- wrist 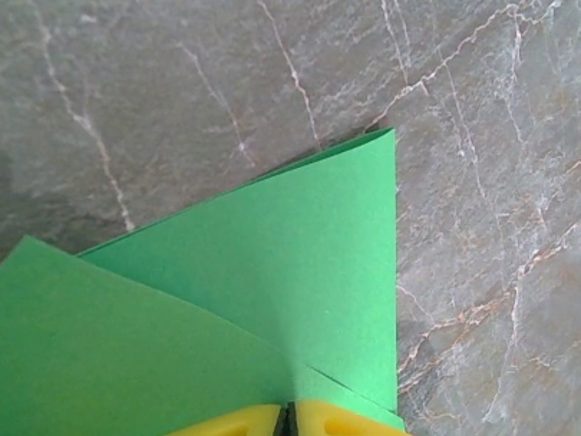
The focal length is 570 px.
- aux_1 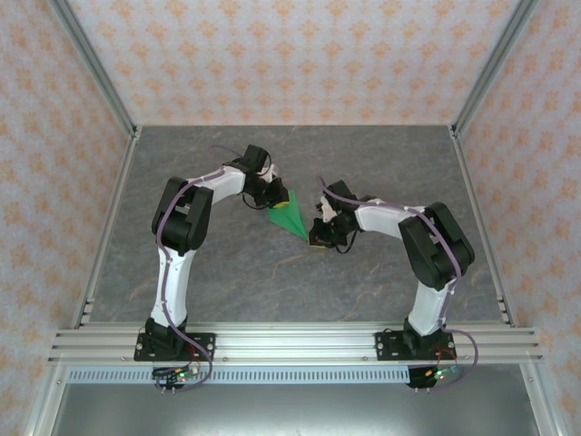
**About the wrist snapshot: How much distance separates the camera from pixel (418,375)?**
11.9 cm

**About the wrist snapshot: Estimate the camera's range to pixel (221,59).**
6.5 cm

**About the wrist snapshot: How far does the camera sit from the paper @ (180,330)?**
7.3 cm

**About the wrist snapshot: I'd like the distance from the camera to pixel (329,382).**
9.7 cm

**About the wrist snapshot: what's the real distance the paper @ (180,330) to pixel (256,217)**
1.8 cm

